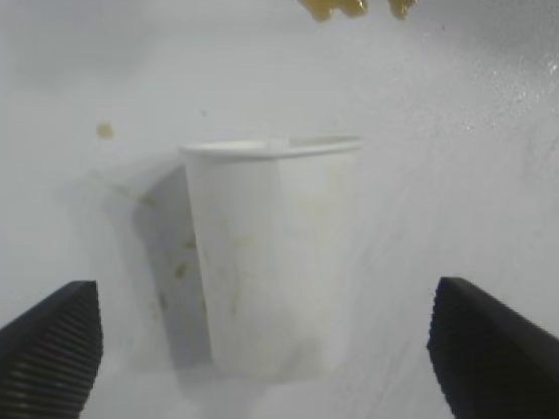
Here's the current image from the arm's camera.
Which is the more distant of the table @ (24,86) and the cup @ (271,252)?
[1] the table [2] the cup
1
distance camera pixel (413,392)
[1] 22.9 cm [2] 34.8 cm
1
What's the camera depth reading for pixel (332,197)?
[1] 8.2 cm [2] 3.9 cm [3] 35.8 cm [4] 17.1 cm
4
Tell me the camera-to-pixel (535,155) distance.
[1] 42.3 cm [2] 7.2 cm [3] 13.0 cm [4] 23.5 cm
4
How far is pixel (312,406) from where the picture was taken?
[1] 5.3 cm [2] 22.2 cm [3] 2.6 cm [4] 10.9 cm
2
